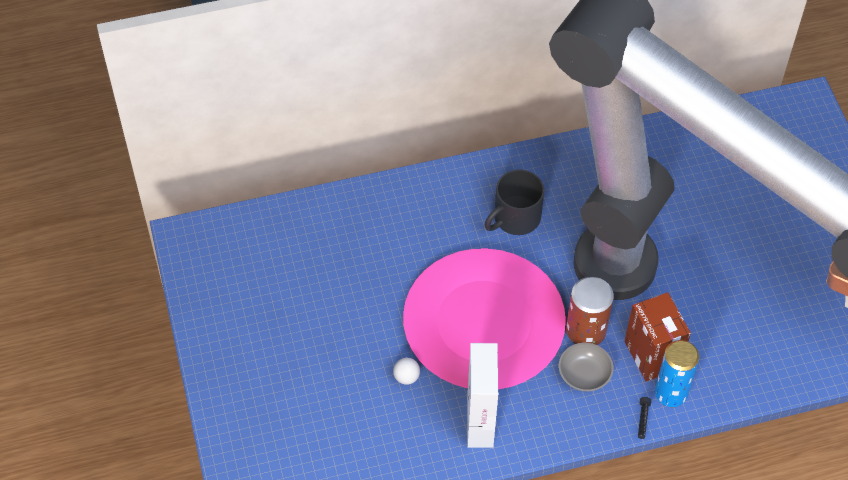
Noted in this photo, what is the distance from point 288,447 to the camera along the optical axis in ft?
8.54

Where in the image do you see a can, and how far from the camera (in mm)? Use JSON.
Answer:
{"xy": [676, 373], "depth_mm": 2543}

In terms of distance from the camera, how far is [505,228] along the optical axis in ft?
9.21

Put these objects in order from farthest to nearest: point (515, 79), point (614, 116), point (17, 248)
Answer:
point (17, 248)
point (515, 79)
point (614, 116)

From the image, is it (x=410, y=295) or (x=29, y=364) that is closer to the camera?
(x=410, y=295)

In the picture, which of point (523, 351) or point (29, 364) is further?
point (29, 364)

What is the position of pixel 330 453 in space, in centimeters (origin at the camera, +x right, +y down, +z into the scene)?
(-14.6, 33.4, 259.7)

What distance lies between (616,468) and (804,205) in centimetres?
124.3

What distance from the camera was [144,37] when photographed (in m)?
2.65

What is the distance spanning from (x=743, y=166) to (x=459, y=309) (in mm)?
611

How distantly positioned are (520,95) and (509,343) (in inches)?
21.95

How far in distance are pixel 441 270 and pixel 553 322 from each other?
0.21 meters

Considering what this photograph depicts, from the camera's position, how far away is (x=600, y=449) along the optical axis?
2603 millimetres

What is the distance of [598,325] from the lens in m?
2.64

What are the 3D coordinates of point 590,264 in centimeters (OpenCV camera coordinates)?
(27.5, 4.0, 274.3)

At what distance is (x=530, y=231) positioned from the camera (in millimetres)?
2814

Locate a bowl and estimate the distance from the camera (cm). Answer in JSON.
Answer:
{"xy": [586, 367], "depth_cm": 267.6}

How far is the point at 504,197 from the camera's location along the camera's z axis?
284.1 cm

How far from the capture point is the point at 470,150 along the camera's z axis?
3.15 metres
